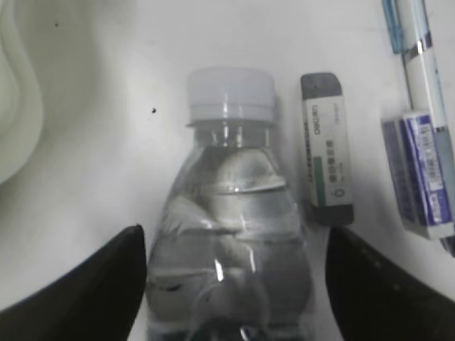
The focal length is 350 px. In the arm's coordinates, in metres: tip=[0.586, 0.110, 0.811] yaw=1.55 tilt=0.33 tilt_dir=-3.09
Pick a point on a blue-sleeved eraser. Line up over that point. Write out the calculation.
Blue-sleeved eraser: at (419, 174)
Where the gripper would land: (236, 231)
Offset right in the image ≈ 0.072 m
Offset up in the image ≈ 0.029 m
Image right, in the arm's axes = (cos(yaw), sin(yaw)) = (cos(1.55), sin(1.55)) = (0.021, 1.000)
Image up, in the arm's axes = (-sin(yaw), cos(yaw)) = (-1.000, 0.021)
Move = offset right × image right + offset up × image up = 0.072 × (0.021, 1.000) + 0.029 × (-1.000, 0.021) = (-0.027, 0.073) m
Target = tip + move = (0.586, 0.110) + (-0.027, 0.073) = (0.559, 0.183) m
Distance to move = √((-0.027)² + 0.073²) = 0.078 m
Lined up before moving (within 0.02 m)? 0.078 ≥ 0.02, so no
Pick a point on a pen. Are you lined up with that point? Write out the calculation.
Pen: at (416, 42)
Where the gripper would land: (236, 231)
Offset right in the image ≈ 0.077 m
Offset up in the image ≈ 0.085 m
Image right, in the arm's axes = (cos(yaw), sin(yaw)) = (cos(1.55), sin(1.55)) = (0.021, 1.000)
Image up, in the arm's axes = (-sin(yaw), cos(yaw)) = (-1.000, 0.021)
Move = offset right × image right + offset up × image up = 0.077 × (0.021, 1.000) + 0.085 × (-1.000, 0.021) = (-0.083, 0.079) m
Target = tip + move = (0.586, 0.110) + (-0.083, 0.079) = (0.503, 0.189) m
Distance to move = √((-0.083)² + 0.079²) = 0.115 m
Lined up (within 0.02 m)? 0.115 ≥ 0.02, so no
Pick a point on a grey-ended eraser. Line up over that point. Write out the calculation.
Grey-ended eraser: at (326, 159)
Where the gripper would land: (236, 231)
Offset right in the image ≈ 0.037 m
Offset up in the image ≈ 0.034 m
Image right, in the arm's axes = (cos(yaw), sin(yaw)) = (cos(1.55), sin(1.55)) = (0.021, 1.000)
Image up, in the arm's axes = (-sin(yaw), cos(yaw)) = (-1.000, 0.021)
Move = offset right × image right + offset up × image up = 0.037 × (0.021, 1.000) + 0.034 × (-1.000, 0.021) = (-0.033, 0.038) m
Target = tip + move = (0.586, 0.110) + (-0.033, 0.038) = (0.553, 0.148) m
Distance to move = √((-0.033)² + 0.038²) = 0.050 m
Lined up before moving (within 0.02 m)? 0.050 ≥ 0.02, so no
